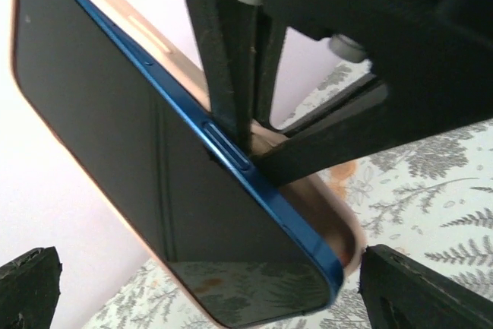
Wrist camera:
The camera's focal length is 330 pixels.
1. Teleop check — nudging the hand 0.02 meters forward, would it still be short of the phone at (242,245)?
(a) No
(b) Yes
a
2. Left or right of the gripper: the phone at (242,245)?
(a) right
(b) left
a
